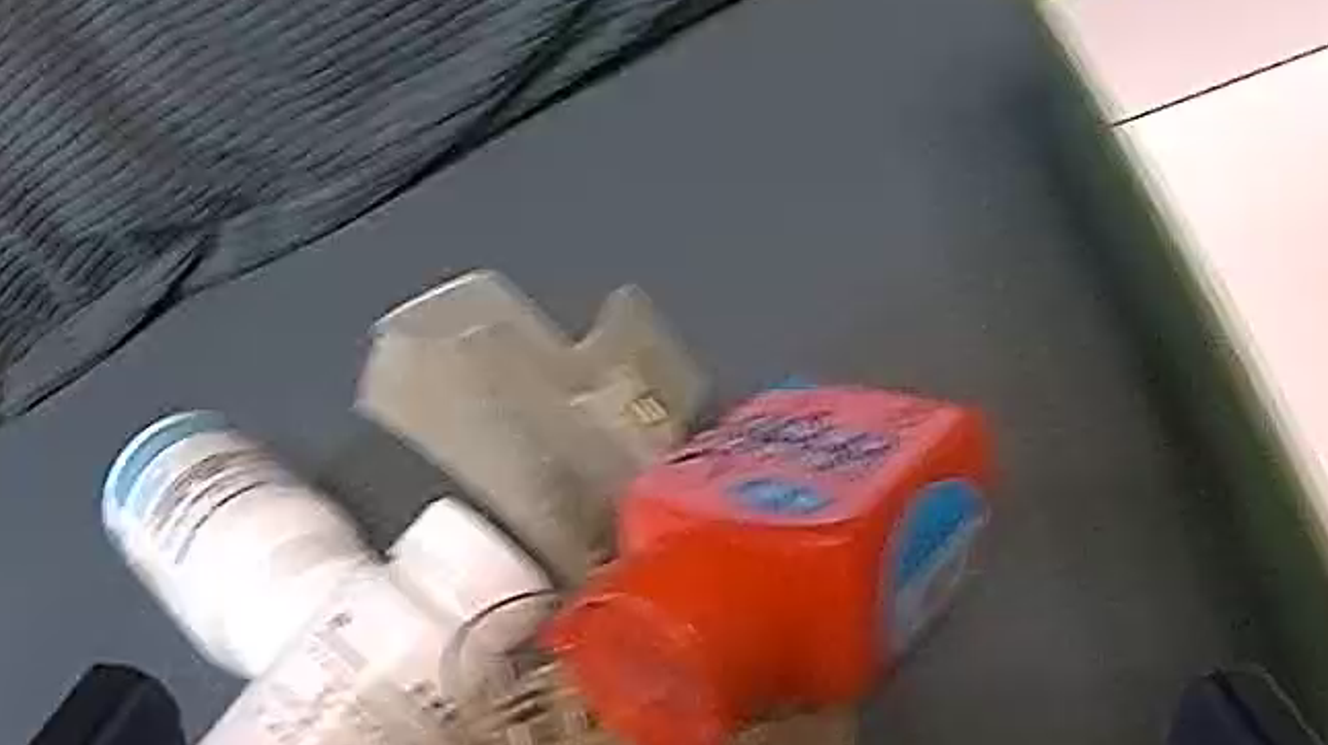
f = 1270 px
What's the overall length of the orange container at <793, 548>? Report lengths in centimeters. Physically, the orange container at <793, 548> is about 8.9 centimeters in length.
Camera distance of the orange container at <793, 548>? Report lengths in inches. The orange container at <793, 548> has a depth from the camera of 8.0 inches.
